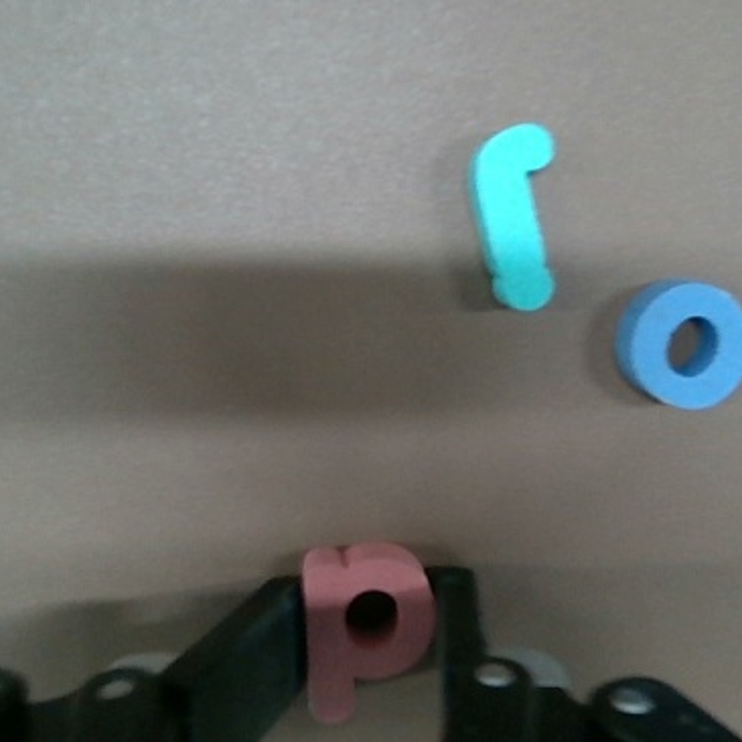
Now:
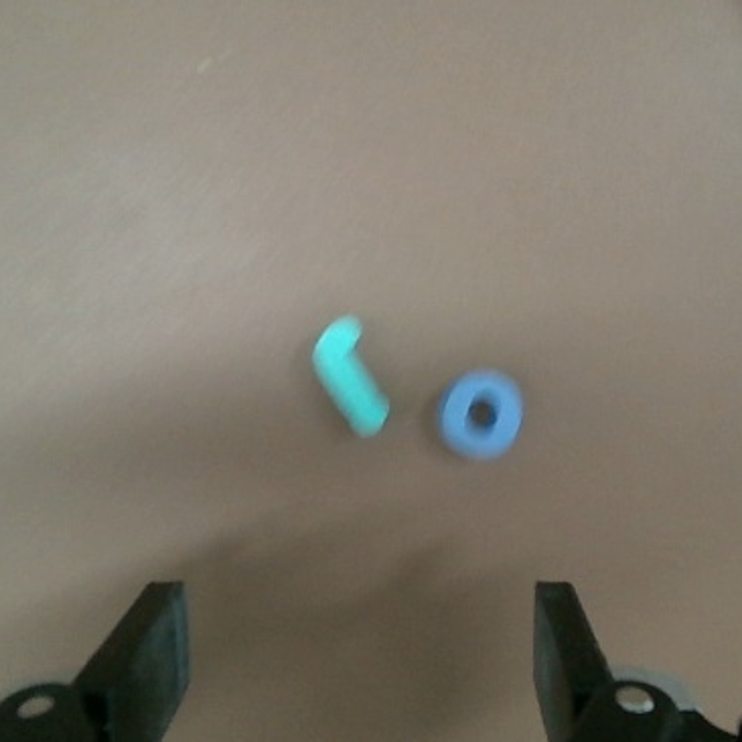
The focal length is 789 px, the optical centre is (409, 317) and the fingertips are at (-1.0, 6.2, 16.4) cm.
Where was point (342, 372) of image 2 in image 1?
[507, 201]
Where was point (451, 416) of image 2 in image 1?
[643, 334]
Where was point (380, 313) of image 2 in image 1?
[581, 138]
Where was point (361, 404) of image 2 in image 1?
[521, 259]
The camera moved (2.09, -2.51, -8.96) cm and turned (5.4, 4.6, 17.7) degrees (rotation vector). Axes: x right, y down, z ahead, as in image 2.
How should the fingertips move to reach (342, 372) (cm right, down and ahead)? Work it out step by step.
In image 1: (507, 201)
Lens distortion: small
Corrected for the turn = (507, 201) rotated by (-5.4, -4.6, -17.7) degrees = (416, 261)
Parallax in y = 261 - 372 = -111 px
Pixels from centre = 261 - 317 = -56 px
Depth = (focal length × move down - pixels from centre × move ahead) / parallax = (789 × (-2.51) - (-56) × (-8.96)) / (-111) = (-1980.39 - 501.76) / (-111) = -2482.15 / (-111) = 22.4 cm
Right of the camera = (x - centre x) × depth / focal length = (342 - 409) × 22.4 / 789 = -1.9 cm
Down from the camera = (y - centre y) × depth / focal length = (372 - 317) × 22.4 / 789 = 1.6 cm
Offset = (right, down, depth) - fingertips = (-1.9, 1.6, 22.4) - (-1.0, 6.2, 16.4) = (-0.9, -4.6, 6.0) cm
Would the fingertips close on that exact spot? no
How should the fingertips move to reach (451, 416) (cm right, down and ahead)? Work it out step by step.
In image 1: (643, 334)
Lens distortion: small
Corrected for the turn = (643, 334) rotated by (-5.4, -4.6, -17.7) degrees = (582, 345)
Parallax in x = 582 - 451 = 131 px
Pixels from centre = 582 - 409 = 173 px
Depth = (focal length × move right - pixels from centre × move ahead) / parallax = (789 × 2.09 - 173 × (-8.96)) / 131 = (1649.01 - (-1550.08)) / 131 = 3199.09 / 131 = 24.4 cm
Right of the camera = (x - centre x) × depth / focal length = (451 - 409) × 24.4 / 789 = 1.3 cm
Down from the camera = (y - centre y) × depth / focal length = (416 - 317) × 24.4 / 789 = 3.1 cm
Offset = (right, down, depth) - fingertips = (1.3, 3.1, 24.4) - (-1.0, 6.2, 16.4) = (2.3, -3.1, 8.0) cm
Would the fingertips close on that exact spot? no
